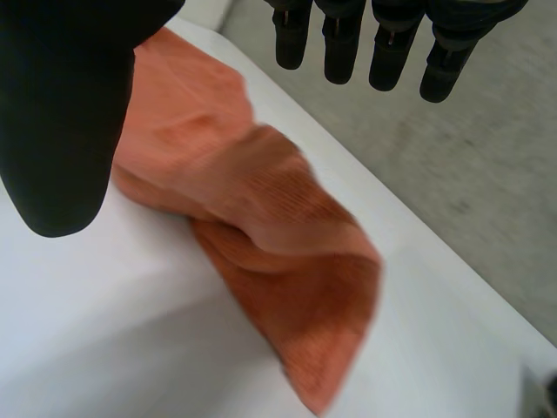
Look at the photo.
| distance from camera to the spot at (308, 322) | 259mm |
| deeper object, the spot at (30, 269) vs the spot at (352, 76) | the spot at (352, 76) |
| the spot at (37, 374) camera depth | 173mm |
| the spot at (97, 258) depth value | 236mm |
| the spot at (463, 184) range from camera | 648mm |
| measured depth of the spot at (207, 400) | 205mm |
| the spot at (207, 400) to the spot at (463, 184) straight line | 616mm |
